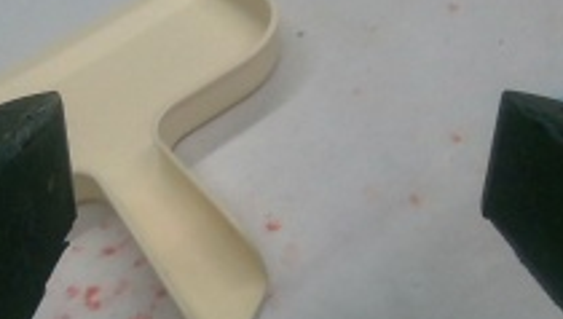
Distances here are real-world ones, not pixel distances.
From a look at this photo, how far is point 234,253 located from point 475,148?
0.086m

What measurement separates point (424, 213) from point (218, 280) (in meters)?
0.066

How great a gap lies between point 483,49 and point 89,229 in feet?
0.520

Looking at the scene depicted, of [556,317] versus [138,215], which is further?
[138,215]

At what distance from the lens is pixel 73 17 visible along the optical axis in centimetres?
28.5

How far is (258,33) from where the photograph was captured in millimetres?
249

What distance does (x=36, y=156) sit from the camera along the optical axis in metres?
0.089

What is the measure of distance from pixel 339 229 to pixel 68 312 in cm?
8.8

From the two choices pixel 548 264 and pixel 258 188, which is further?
pixel 258 188

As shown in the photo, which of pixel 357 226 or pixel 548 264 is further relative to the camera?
pixel 357 226

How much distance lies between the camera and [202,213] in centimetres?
19.3

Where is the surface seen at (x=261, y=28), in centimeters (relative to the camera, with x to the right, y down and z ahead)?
(-0.9, -5.6, 24.9)

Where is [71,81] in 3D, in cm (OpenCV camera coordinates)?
(-9.2, -3.4, 24.9)

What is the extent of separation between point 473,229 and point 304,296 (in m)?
0.054

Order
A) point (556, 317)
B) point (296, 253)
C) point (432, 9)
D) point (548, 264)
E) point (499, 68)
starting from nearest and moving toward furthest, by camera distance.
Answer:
point (548, 264) < point (556, 317) < point (296, 253) < point (499, 68) < point (432, 9)

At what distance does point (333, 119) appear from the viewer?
8.36 inches

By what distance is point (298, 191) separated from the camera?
0.193 metres

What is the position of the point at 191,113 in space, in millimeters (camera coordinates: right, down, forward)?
(-34, -17, 216)

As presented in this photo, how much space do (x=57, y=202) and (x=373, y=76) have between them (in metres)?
0.152

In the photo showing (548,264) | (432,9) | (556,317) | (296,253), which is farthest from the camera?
(432,9)

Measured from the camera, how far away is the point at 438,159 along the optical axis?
0.193 metres

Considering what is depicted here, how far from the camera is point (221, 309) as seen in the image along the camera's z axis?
170 mm

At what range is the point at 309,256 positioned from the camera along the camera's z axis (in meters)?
0.177
